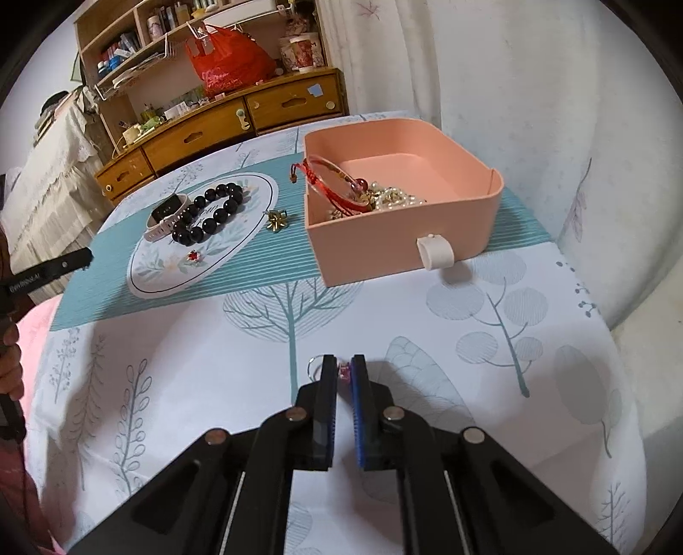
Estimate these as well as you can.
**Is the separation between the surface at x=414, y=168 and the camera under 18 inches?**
Yes.

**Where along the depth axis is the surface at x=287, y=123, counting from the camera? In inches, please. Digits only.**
31.6

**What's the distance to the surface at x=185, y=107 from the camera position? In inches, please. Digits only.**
30.5

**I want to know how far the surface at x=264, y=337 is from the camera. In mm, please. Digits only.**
150

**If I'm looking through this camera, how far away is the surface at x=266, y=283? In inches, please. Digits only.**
6.9

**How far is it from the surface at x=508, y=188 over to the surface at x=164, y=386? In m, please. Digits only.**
0.335

